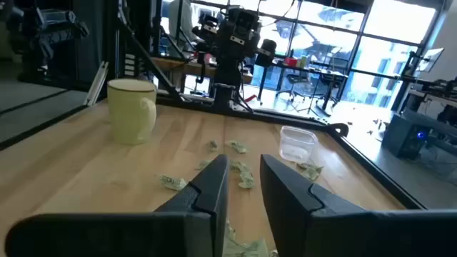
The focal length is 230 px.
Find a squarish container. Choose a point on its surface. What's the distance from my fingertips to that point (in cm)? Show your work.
Where the fingertips would meet: pixel (249, 166), depth ≈ 10.9 cm
Squarish container: pixel (298, 140), depth ≈ 52.8 cm
Forward = object depth − fingertip depth = 52.8 − 10.9 = 41.9 cm
Right of the fingertips ≈ 15.3 cm
Down from the fingertips ≈ 1.1 cm
Straight-line distance = √(forward² + right² + down²) = √(41.9² + 15.3² + 1.1²) = 44.6 cm
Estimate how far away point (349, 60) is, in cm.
413.2
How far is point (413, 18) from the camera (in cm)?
384.2
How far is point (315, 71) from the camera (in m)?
3.996
